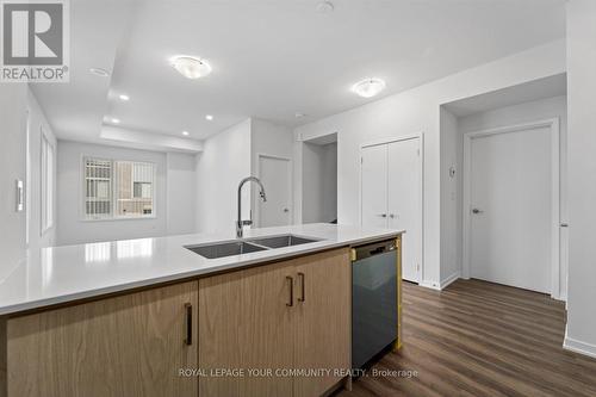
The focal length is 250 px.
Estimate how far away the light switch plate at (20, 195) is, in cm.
128.5
